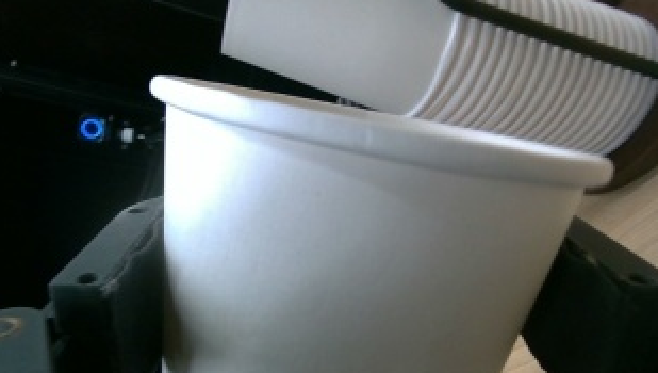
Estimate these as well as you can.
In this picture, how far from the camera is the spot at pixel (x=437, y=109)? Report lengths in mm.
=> 208 mm.
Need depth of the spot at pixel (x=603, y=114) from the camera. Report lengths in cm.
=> 21.2 cm.
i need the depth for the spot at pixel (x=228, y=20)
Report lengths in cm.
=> 18.8 cm.
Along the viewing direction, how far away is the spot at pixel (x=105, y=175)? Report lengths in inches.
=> 50.7 in.
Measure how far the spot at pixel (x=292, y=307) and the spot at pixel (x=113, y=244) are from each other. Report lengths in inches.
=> 1.3 in.
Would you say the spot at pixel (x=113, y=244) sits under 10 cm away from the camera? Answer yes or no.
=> Yes.
